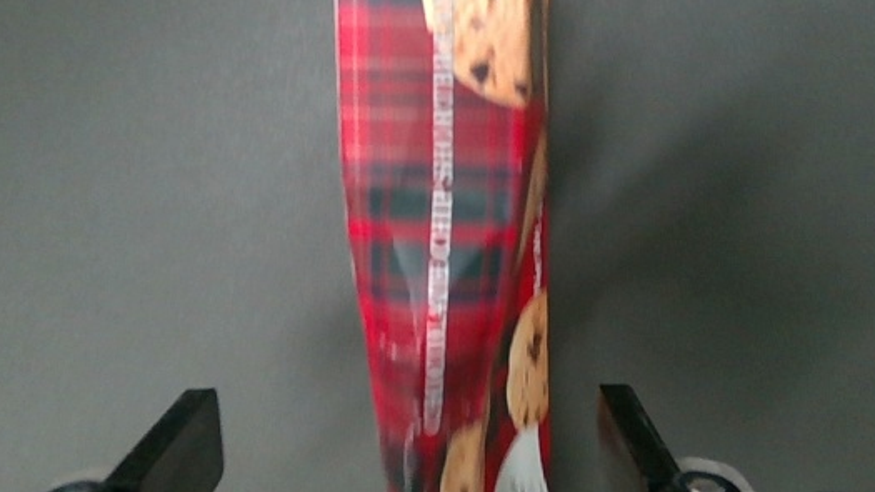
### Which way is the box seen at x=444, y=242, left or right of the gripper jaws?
right

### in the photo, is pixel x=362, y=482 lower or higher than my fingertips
lower

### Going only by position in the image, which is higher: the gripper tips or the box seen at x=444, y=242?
the box seen at x=444, y=242

